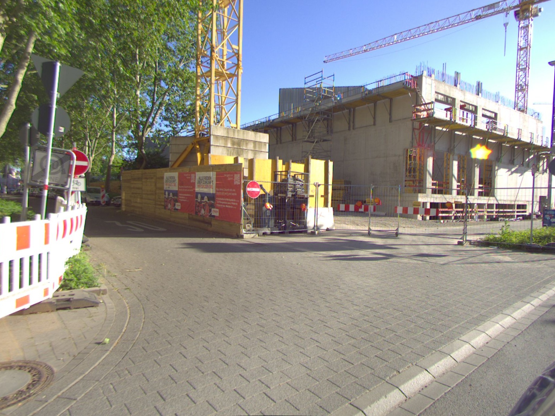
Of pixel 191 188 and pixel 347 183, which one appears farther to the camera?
pixel 347 183

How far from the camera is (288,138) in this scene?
41814 mm

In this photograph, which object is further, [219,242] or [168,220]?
[168,220]

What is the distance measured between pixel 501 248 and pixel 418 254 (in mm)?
4105

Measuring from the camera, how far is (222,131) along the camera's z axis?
18135mm

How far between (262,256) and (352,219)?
1378 centimetres

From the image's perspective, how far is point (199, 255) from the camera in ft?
25.9

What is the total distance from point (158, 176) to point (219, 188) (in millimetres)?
6226

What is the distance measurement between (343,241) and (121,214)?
13.2m

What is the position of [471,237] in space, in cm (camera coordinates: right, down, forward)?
(815, 119, 1460)

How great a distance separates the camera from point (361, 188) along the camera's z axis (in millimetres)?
32402

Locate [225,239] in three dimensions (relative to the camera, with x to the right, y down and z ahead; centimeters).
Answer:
(-167, 96, 1096)

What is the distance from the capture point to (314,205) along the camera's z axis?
587 inches

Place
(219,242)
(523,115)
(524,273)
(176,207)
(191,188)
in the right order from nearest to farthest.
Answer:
1. (524,273)
2. (219,242)
3. (191,188)
4. (176,207)
5. (523,115)

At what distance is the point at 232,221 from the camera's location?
1218 cm

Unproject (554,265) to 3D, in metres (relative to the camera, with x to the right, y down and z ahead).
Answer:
(6.90, 1.38, 8.69)

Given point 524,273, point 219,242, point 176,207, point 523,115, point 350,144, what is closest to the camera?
point 524,273

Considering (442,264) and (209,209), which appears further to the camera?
(209,209)

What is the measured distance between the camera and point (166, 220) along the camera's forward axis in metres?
16.4

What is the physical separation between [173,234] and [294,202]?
517 cm

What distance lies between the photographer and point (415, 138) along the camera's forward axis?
27777mm

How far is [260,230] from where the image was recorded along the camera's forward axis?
12780 mm

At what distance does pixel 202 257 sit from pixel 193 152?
15.0m
